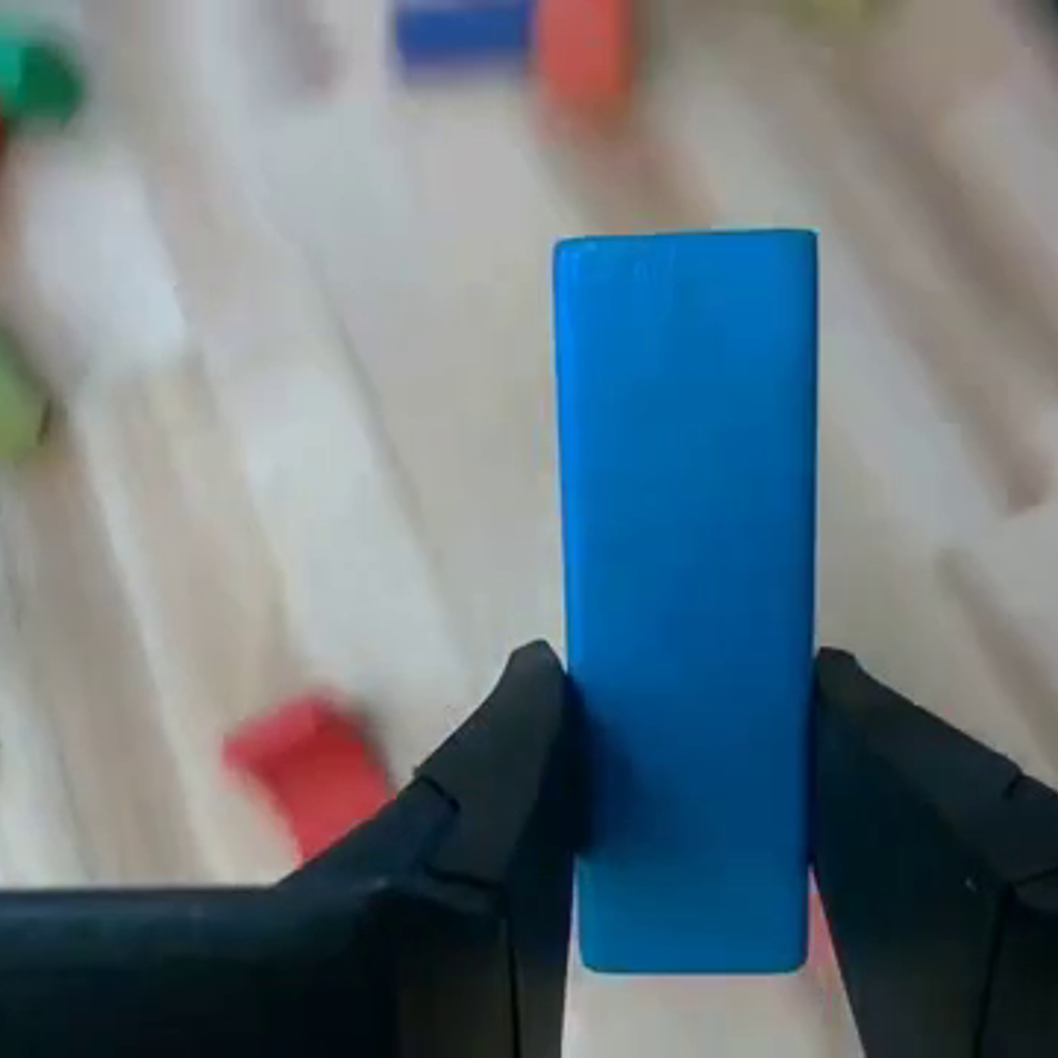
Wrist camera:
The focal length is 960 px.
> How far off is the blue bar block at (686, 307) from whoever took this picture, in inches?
About 3.5in.
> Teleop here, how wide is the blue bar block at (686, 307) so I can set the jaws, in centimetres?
Something like 2.4cm.
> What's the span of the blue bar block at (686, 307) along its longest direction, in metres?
I'd guess 0.073m.
